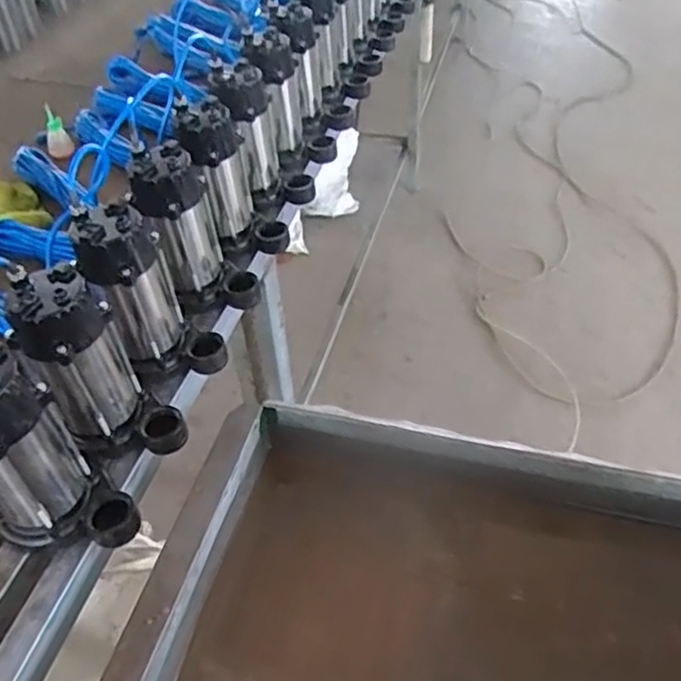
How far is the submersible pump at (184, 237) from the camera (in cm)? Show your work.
Endpoints: (159, 144), (241, 310)
Physical size ≈ 26.9 cm
Size in pixels = √((241 − 159)² + (310 − 144)²) = 185 px
Focal length ≈ 690 px
Distance from the camera = focal length × physical size / size in pixels = 690 × 26.9 / 185 = 100.3 cm
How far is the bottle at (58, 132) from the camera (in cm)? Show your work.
Endpoints: (47, 104), (52, 157)
Physical size ≈ 10.9 cm
Size in pixels = √((52 − 47)² + (157 − 104)²) = 53 px
Distance from the camera = focal length × physical size / size in pixels = 690 × 10.9 / 53 = 141.9 cm
